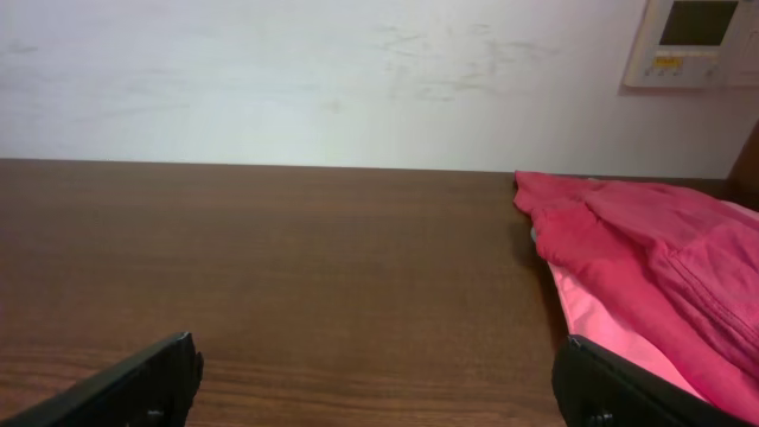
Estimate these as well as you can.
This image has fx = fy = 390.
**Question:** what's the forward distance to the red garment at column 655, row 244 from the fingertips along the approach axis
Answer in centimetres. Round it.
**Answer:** 21 centimetres

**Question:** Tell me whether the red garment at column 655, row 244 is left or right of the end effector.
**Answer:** right

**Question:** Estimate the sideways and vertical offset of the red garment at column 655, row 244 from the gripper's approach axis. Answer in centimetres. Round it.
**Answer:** 23 centimetres to the right and 9 centimetres down

